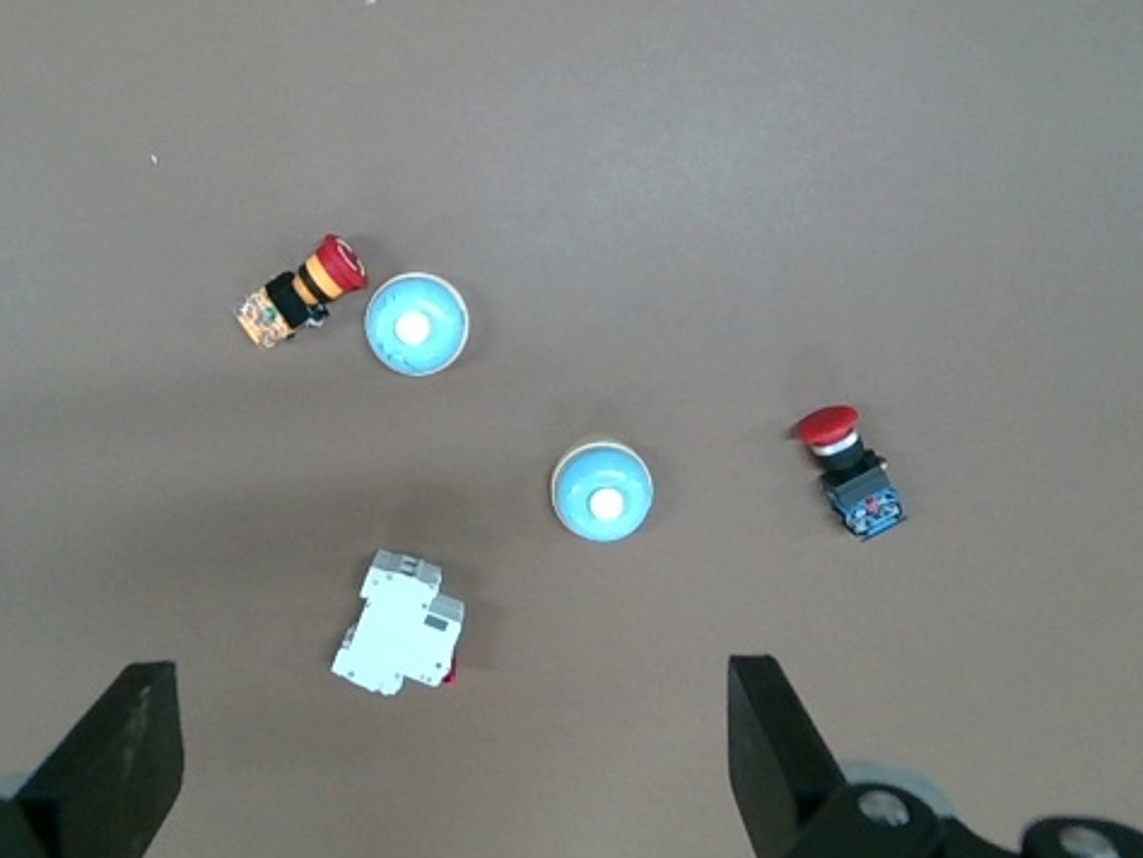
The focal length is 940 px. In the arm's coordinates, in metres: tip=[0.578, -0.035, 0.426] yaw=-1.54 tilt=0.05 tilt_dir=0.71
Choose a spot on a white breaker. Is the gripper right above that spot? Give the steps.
White breaker: at (403, 635)
Spot straight below the gripper: (512, 377)
Offset right in the image ≈ -0.068 m
Offset up in the image ≈ -0.155 m
Image right, in the arm's axes = (cos(yaw), sin(yaw)) = (cos(-1.54), sin(-1.54)) = (0.031, -1.000)
Image up, in the arm's axes = (-sin(yaw), cos(yaw)) = (1.000, 0.031)
Move = offset right × image right + offset up × image up = -0.068 × (0.031, -1.000) + (-0.155) × (1.000, 0.031) = (-0.157, 0.063) m
Goal = tip + move = (0.578, -0.035) + (-0.157, 0.063) = (0.421, 0.028) m
Distance to move = √((-0.157)² + 0.063²) = 0.169 m
Lined up (within 0.02 m)? 0.169 ≥ 0.02, so no
